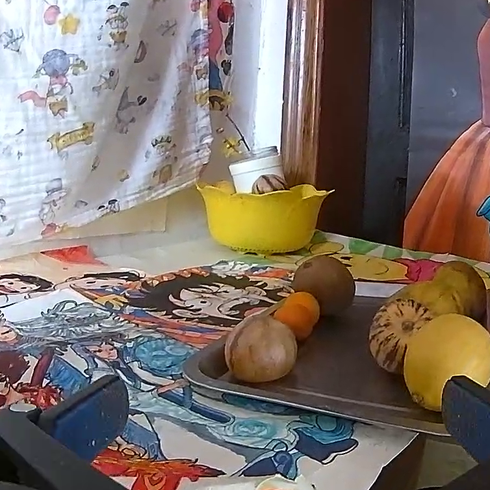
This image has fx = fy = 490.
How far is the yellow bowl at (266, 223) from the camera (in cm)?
74.8
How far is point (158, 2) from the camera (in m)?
0.656
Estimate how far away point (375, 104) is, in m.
1.011
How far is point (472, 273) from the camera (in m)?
0.428
